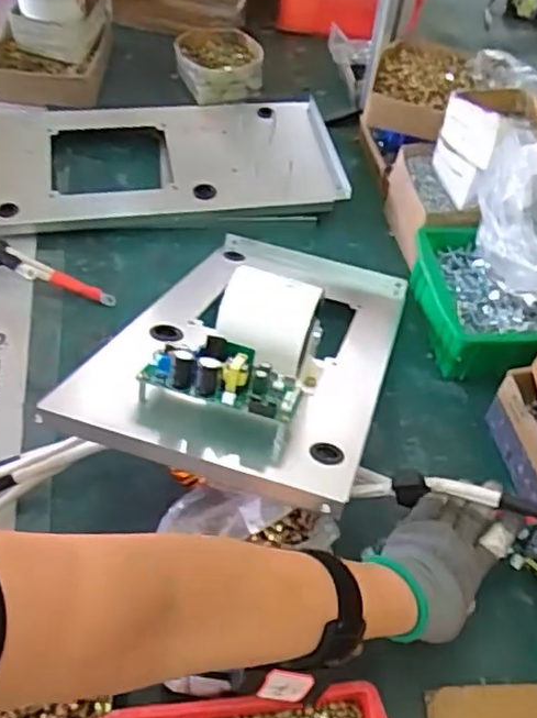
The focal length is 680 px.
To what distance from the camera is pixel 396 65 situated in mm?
945

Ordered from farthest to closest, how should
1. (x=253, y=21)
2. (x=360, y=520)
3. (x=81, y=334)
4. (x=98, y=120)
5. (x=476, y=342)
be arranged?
(x=253, y=21)
(x=98, y=120)
(x=81, y=334)
(x=476, y=342)
(x=360, y=520)

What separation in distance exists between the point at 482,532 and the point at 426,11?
1.052 metres

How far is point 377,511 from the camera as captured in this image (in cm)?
55.7

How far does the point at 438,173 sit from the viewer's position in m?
0.854

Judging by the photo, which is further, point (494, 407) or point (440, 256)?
point (440, 256)

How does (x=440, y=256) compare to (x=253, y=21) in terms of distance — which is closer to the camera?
(x=440, y=256)

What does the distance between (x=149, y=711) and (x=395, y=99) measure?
76.8 cm

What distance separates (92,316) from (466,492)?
0.457 meters

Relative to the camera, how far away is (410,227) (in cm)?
83.1

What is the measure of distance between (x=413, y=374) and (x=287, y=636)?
16.81 inches

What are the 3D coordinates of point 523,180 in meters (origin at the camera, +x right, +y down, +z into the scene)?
(0.244, -0.166, 0.677)

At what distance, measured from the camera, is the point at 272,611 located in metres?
0.358

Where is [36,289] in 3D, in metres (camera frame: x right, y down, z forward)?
(-0.259, -0.073, 0.780)

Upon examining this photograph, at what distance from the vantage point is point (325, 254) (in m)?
0.849

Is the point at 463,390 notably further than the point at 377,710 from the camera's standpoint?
Yes

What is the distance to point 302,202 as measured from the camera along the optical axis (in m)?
0.888

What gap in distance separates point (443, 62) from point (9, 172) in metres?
0.571

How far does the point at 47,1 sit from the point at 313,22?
16.69 inches

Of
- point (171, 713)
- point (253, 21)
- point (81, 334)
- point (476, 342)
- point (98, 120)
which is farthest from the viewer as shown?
point (253, 21)

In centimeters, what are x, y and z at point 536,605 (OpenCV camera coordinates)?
(23.9, 21.9, 57.7)

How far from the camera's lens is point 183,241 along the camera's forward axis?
0.859 metres

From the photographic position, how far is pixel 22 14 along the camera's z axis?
102.6 centimetres
